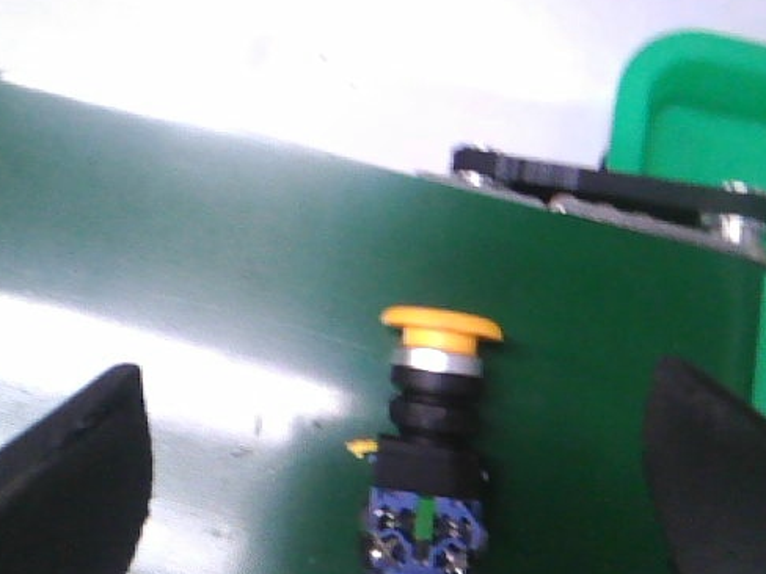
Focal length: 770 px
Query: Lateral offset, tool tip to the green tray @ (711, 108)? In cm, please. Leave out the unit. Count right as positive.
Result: 14
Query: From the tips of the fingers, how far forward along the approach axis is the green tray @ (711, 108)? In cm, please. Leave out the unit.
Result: 26
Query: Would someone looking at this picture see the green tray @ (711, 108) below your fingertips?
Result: no
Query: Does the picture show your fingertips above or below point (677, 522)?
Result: above
